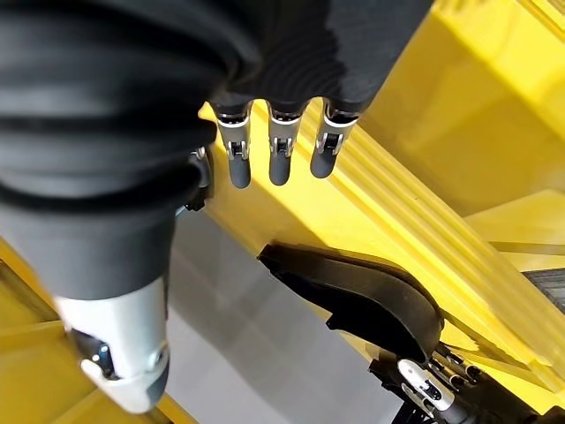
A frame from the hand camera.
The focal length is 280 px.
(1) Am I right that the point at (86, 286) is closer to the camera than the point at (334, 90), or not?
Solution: yes
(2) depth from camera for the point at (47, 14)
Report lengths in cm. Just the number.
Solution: 3.4
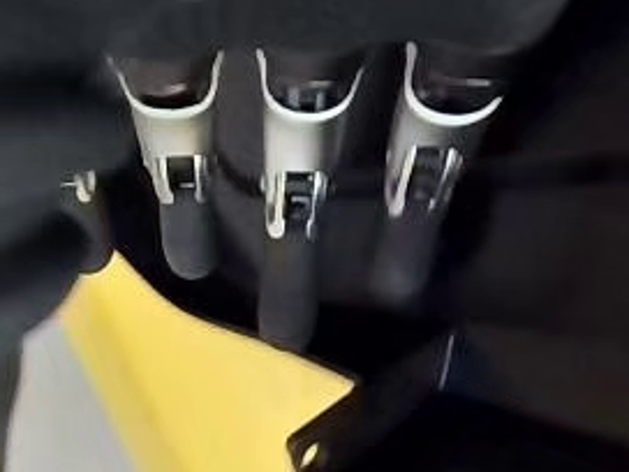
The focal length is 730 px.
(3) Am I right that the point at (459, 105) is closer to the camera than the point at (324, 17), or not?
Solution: no
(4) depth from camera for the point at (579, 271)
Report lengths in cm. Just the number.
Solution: 15.2
